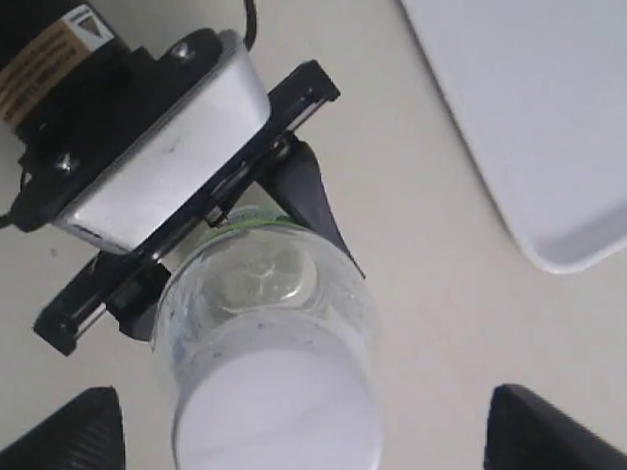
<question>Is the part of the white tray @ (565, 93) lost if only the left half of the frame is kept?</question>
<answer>Yes</answer>
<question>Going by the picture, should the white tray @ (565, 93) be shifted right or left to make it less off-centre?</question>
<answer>Left</answer>
